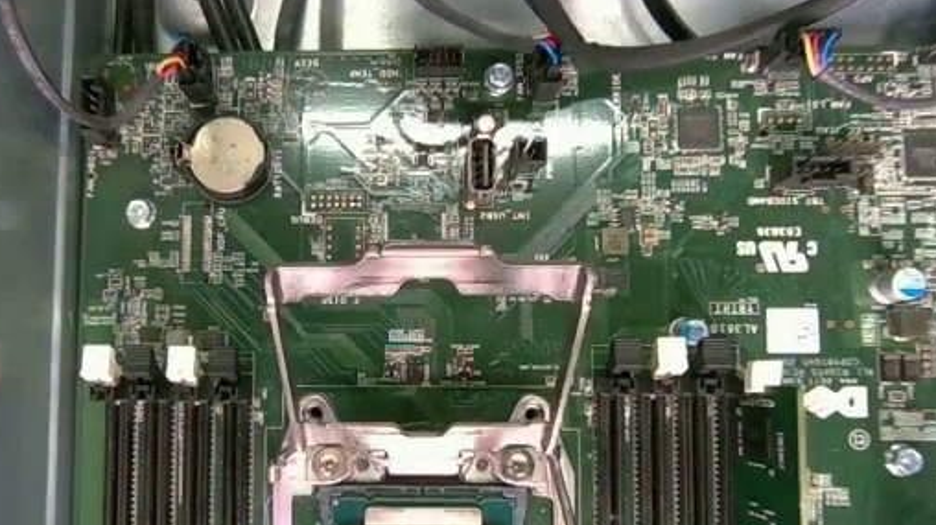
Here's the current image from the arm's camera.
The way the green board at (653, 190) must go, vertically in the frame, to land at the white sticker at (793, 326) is down.
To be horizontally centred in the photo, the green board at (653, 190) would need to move left.
